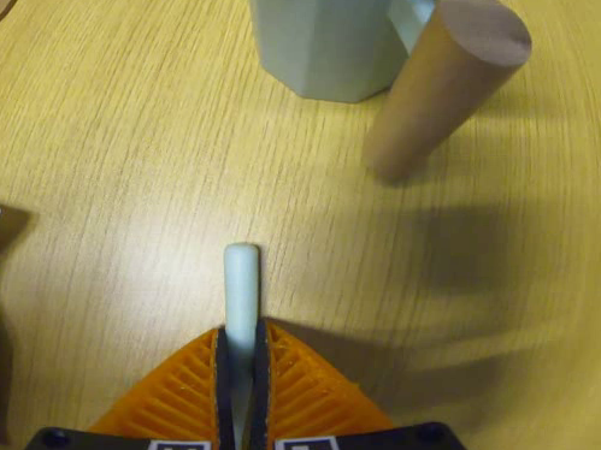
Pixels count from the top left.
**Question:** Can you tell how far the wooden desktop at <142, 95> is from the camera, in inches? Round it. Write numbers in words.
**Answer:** Six inches

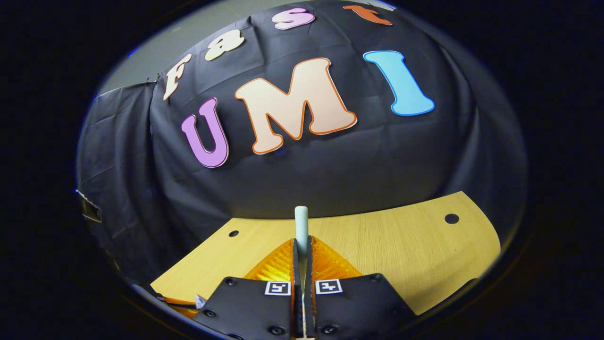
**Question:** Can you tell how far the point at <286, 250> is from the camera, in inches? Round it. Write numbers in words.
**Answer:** Four inches

